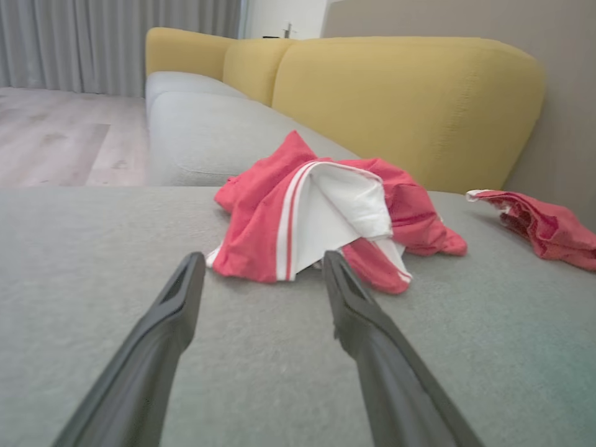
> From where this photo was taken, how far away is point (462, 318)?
Maybe 25.9 cm.
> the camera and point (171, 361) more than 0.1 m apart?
no
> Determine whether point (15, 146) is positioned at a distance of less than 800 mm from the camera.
no
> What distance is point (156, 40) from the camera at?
Approximately 225.7 cm.
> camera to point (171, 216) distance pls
Close to 30.2 cm.
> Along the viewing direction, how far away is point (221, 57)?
It's about 242.1 cm away.
